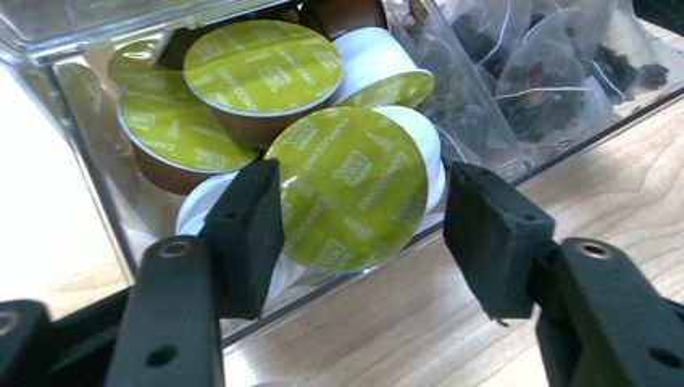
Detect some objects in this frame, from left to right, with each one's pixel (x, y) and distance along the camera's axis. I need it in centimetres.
mesh tea bag: [489, 31]; 17.9 cm
clear plastic organizer box: [513, 94]; 15.1 cm
mesh tea bag: [539, 92]; 14.6 cm
mesh tea bag: [628, 62]; 17.9 cm

